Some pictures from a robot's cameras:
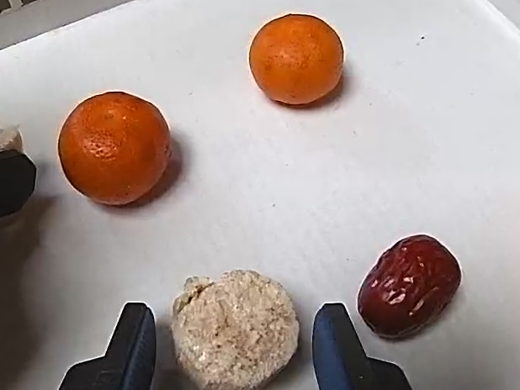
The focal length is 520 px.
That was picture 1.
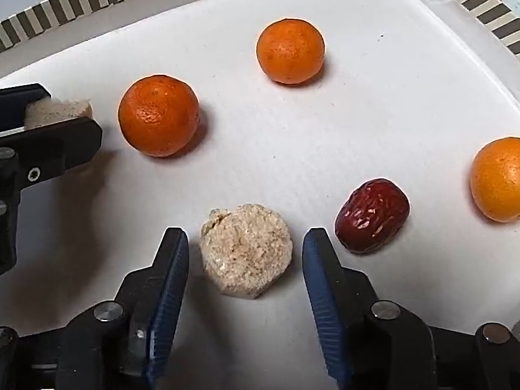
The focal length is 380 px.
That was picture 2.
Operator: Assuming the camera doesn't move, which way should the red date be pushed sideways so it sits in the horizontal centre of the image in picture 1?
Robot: left
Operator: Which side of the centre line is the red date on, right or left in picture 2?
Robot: right
